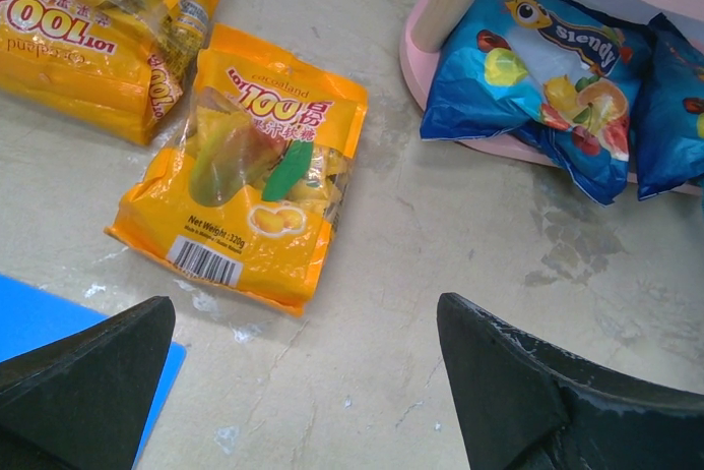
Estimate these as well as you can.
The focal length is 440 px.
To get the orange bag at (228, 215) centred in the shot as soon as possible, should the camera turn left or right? Left.
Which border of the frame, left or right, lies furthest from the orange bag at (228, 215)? Right.
